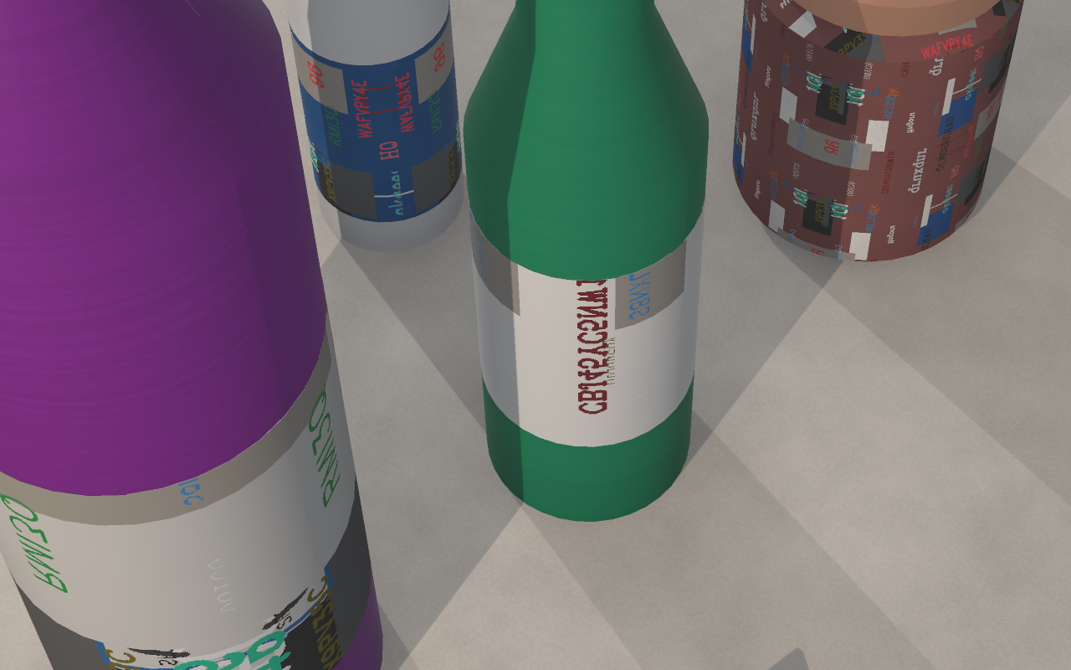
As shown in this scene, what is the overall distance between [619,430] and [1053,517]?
0.435 feet

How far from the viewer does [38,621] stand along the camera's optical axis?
1.746 feet

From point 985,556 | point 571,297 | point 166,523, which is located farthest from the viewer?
point 985,556

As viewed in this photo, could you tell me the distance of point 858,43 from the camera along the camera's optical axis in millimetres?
602

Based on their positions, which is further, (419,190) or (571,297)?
(419,190)

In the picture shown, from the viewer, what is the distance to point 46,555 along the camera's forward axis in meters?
0.49

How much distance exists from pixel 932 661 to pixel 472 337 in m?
0.17

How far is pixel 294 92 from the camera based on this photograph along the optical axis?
729 mm

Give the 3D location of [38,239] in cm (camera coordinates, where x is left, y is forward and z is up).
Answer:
(8.9, 39.1, 1.7)

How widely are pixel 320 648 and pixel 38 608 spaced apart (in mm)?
71

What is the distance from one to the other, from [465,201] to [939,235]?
0.15 meters

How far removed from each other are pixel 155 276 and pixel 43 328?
0.078 feet

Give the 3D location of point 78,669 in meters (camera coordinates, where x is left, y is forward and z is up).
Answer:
(0.112, 0.537, -0.082)

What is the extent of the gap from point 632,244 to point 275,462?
10.8 centimetres

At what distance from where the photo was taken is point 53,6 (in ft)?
1.23

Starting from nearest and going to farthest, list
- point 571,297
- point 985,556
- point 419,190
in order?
point 571,297
point 985,556
point 419,190

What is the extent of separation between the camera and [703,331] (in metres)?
0.67

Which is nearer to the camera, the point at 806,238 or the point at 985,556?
the point at 985,556

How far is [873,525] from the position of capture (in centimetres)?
62.7

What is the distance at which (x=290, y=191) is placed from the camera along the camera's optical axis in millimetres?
432

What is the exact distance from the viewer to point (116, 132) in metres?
0.39

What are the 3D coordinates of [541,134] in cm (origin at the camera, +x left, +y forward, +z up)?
(-0.1, 50.7, 4.6)
